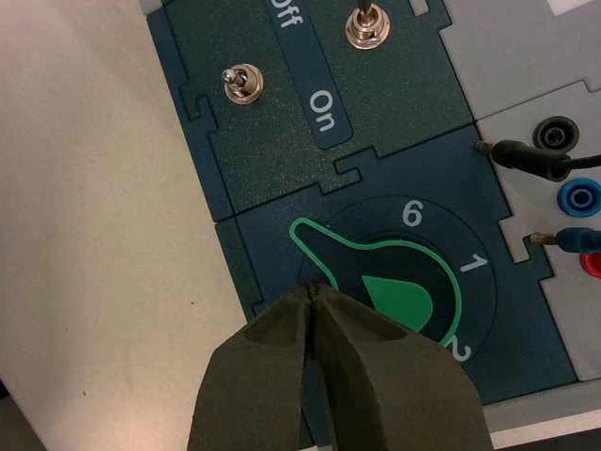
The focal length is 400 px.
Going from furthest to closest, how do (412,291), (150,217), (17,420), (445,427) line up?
1. (17,420)
2. (150,217)
3. (412,291)
4. (445,427)

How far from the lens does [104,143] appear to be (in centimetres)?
25.4

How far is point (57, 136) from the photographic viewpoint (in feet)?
0.857

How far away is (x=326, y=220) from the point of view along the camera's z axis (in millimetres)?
162

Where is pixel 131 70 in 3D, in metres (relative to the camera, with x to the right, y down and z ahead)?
(-0.108, -0.099, 0.250)

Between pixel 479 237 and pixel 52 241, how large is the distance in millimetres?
260

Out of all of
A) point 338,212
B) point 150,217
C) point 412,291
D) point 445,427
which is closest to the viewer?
point 445,427

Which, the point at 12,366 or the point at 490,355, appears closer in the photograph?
the point at 490,355

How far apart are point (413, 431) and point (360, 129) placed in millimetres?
116

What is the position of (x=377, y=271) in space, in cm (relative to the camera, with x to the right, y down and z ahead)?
(2.8, 1.6, 14.5)

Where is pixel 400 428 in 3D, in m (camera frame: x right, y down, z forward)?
(0.017, 0.036, 0.071)

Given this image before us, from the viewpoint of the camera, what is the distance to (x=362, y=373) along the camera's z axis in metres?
0.077

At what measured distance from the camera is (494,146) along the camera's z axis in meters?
0.135

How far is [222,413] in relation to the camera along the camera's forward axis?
0.069m

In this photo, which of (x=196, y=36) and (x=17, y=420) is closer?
(x=196, y=36)

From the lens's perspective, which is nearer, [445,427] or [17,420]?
[445,427]

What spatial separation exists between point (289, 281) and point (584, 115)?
124 millimetres

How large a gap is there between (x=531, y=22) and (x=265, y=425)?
162 millimetres

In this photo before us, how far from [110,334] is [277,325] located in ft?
0.657

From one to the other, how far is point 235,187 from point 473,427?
125 mm

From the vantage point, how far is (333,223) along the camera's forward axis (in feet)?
0.531

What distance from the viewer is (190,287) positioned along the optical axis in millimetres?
242

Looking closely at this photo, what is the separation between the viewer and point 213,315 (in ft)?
0.785
